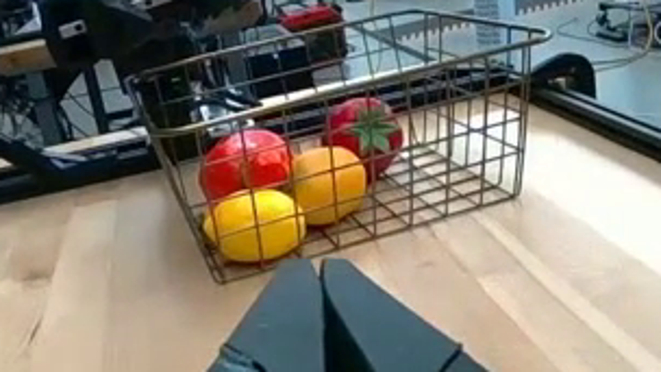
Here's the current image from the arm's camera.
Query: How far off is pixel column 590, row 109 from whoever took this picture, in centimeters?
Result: 66.8
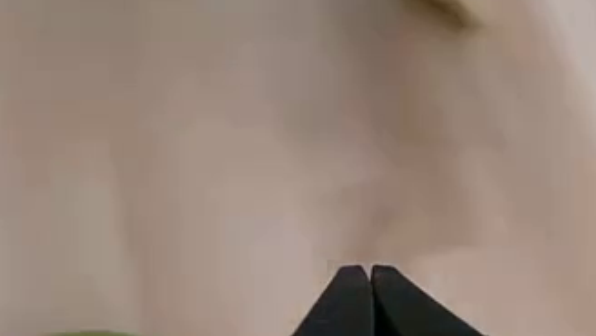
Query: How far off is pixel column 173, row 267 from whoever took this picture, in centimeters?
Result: 29.3
